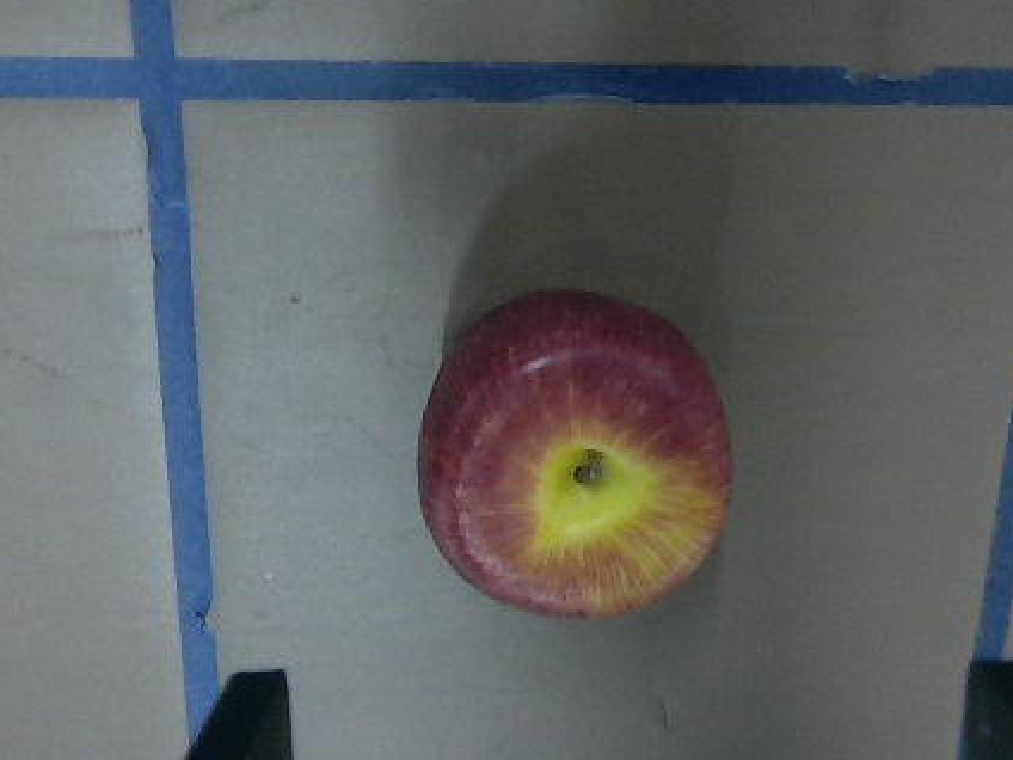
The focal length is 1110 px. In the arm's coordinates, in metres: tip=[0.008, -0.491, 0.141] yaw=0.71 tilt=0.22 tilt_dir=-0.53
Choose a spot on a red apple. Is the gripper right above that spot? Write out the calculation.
Red apple: pixel (572, 462)
Spot straight below the gripper: (559, 426)
Offset right in the picture ≈ 0.004 m
Offset up in the picture ≈ -0.010 m
Picture right, in the arm's axes = (cos(yaw), sin(yaw)) = (cos(0.71), sin(0.71)) = (0.758, 0.652)
Picture up, in the arm's axes = (-sin(yaw), cos(yaw)) = (-0.652, 0.758)
Move = offset right × picture right + offset up × picture up = 0.004 × (0.758, 0.652) + (-0.010) × (-0.652, 0.758) = (0.010, -0.005) m
New position = tip + move = (0.008, -0.491) + (0.010, -0.005) = (0.018, -0.496) m
Length of the move = √(0.010² + (-0.005)²) = 0.011 m
Lined up (within 0.02 m)? 0.011 < 0.02, so yes
